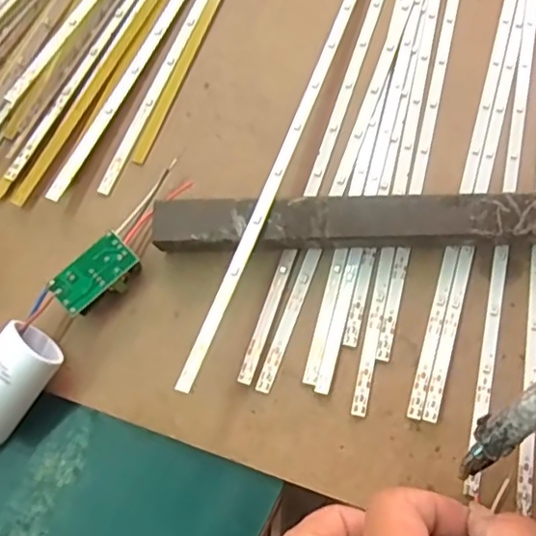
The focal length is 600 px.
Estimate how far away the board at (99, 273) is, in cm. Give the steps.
Endpoints: (59, 302), (126, 245)
Physical size ~ 3.9 cm
Apparent size = sqrt((126 - 59)**2 + (302 - 245)**2) = 88 px
Distance from the camera = focal length * physical size / apparent size = 600 * 3.9 / 88 = 26.6 cm
